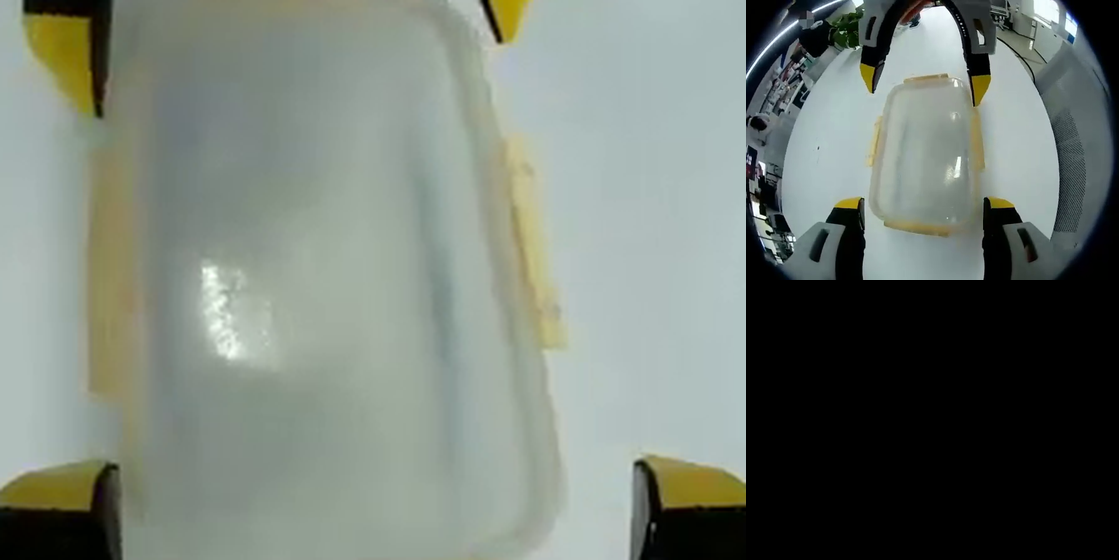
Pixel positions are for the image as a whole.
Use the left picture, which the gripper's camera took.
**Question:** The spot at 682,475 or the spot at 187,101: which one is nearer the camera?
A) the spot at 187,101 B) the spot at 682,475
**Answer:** B

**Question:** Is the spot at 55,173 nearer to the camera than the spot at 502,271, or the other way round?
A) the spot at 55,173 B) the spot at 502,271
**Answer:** A

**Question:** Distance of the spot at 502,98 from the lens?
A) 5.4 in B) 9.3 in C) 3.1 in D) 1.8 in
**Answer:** B

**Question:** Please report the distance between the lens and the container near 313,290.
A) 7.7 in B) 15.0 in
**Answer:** A

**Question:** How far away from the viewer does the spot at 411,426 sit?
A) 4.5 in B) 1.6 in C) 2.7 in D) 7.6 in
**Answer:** D

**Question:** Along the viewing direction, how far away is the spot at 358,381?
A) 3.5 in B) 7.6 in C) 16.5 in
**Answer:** B

